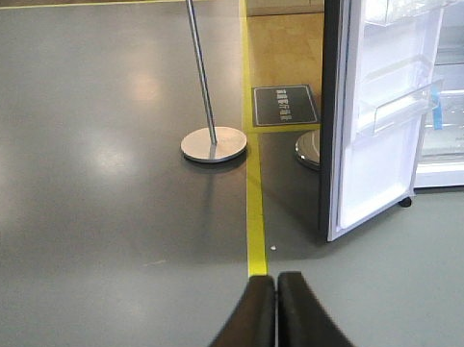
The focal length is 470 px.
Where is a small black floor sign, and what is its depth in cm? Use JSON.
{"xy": [287, 105], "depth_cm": 229.1}
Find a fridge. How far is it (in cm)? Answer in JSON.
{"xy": [408, 31], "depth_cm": 116.2}
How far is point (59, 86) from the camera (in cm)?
260.3
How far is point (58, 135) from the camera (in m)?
2.129
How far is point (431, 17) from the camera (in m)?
1.172
